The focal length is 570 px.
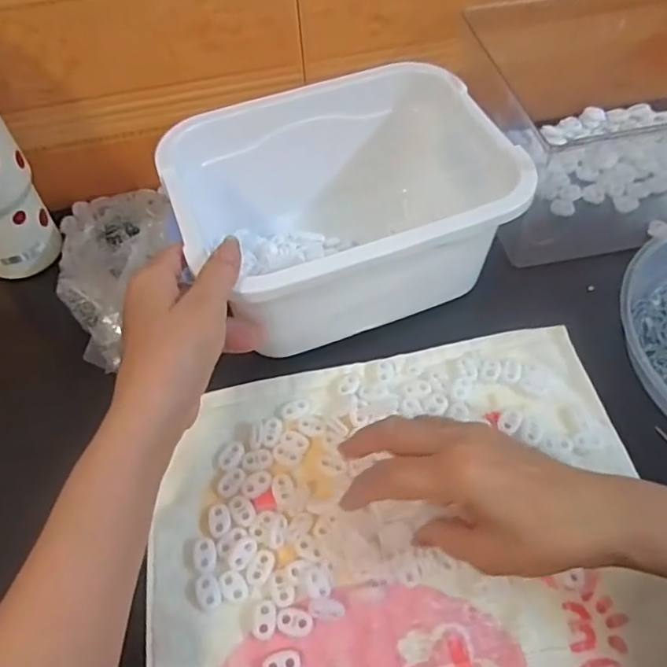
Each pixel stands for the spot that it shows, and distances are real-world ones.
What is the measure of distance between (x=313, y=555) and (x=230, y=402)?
0.14 metres

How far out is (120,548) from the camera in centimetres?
27.5

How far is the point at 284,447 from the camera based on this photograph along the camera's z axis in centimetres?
41.2

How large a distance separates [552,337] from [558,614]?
20.6 cm

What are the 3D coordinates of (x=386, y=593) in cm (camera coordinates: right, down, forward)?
(3.3, 16.2, 35.2)

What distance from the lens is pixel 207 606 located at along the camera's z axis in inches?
13.91

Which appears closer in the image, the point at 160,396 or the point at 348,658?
the point at 160,396

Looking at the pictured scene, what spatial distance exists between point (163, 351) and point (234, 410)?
0.15 metres

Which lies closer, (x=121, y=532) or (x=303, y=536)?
(x=121, y=532)

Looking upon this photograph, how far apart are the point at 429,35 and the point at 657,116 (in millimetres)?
266

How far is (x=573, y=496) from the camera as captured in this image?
28.7 cm

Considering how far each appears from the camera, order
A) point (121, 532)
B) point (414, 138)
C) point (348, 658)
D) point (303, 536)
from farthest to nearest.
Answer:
point (414, 138), point (303, 536), point (348, 658), point (121, 532)

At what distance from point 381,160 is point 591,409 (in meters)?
0.28

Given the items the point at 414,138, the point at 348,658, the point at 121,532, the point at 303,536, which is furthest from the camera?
the point at 414,138

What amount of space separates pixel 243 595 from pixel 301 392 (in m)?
0.15

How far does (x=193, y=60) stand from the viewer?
0.50 m

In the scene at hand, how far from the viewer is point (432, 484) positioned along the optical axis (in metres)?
0.29

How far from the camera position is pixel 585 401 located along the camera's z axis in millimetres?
424

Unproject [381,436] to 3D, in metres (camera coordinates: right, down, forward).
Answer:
(0.029, 0.062, 0.342)

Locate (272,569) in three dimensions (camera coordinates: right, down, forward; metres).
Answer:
(-0.039, 0.151, 0.363)

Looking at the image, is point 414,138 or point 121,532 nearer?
point 121,532

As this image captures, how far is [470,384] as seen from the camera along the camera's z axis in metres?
0.43

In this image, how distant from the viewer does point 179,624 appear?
35.2 cm
